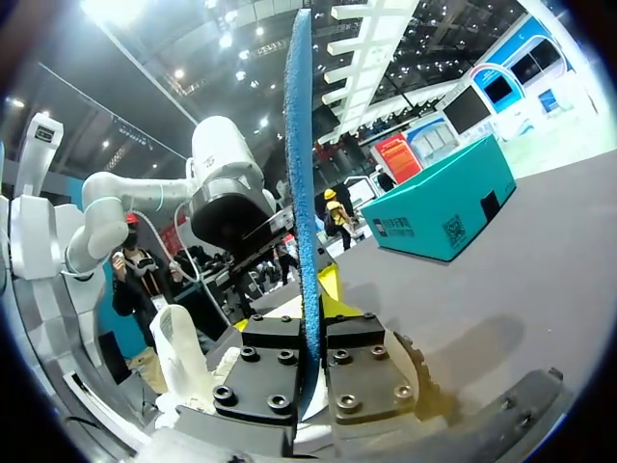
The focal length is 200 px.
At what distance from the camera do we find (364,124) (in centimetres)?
753.7

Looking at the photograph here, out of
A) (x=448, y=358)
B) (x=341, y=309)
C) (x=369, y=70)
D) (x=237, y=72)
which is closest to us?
(x=341, y=309)

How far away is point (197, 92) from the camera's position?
404.5 centimetres

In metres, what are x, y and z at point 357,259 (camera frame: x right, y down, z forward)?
(0.146, 0.125, 0.662)

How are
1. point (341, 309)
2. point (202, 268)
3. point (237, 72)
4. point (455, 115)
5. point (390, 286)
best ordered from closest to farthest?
point (341, 309) < point (390, 286) < point (202, 268) < point (237, 72) < point (455, 115)

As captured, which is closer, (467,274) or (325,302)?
(325,302)

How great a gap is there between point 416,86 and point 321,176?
18.431 feet

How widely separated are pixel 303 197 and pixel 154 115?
6377 mm

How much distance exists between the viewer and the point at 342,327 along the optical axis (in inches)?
3.07

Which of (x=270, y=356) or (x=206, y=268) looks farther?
(x=206, y=268)

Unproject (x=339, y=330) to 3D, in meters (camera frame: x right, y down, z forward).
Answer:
(0.011, 0.045, 0.076)

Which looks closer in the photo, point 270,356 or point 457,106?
point 270,356

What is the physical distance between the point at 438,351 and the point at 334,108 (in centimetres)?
808.8

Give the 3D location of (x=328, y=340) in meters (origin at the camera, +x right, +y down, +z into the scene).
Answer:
(0.006, 0.048, 0.073)

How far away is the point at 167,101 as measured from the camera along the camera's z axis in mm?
3696

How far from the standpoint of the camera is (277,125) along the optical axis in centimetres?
663.5

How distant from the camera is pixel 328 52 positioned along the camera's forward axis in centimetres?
442.3

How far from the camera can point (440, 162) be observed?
537 mm

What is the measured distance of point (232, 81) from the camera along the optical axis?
14.198ft

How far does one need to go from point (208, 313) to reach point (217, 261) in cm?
62.8

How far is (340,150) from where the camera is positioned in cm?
751.4

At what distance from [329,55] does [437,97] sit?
4.953 metres

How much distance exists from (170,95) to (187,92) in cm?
50.4
